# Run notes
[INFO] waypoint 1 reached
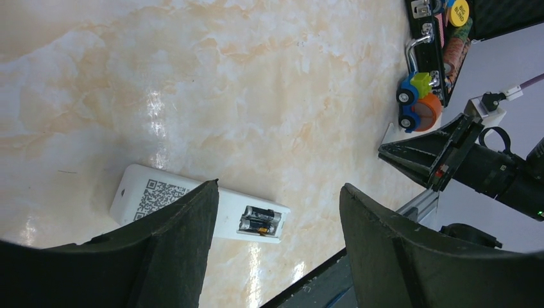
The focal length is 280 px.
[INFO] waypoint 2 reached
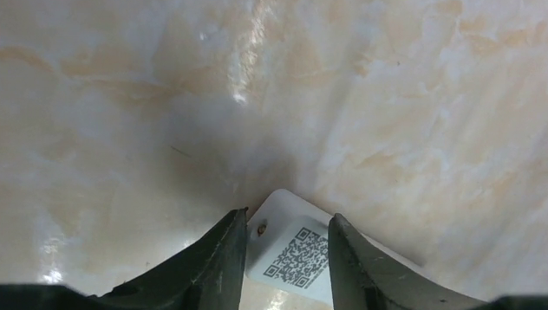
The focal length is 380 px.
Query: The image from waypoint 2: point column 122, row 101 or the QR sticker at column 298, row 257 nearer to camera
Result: The nearer one is point column 122, row 101.
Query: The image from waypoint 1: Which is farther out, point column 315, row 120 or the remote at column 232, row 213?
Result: I think point column 315, row 120.
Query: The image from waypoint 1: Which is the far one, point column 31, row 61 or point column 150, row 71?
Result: Probably point column 150, row 71.
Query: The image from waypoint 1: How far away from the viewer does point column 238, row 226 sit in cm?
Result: About 21.8 cm.
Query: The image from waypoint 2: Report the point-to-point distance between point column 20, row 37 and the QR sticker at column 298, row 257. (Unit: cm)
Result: Just about 11.6 cm.
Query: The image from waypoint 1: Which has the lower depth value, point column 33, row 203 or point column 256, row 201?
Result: Point column 33, row 203, by the look of it.
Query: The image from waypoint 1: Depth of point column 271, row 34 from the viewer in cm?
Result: Its depth is about 23.8 cm.
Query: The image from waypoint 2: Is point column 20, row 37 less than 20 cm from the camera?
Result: yes
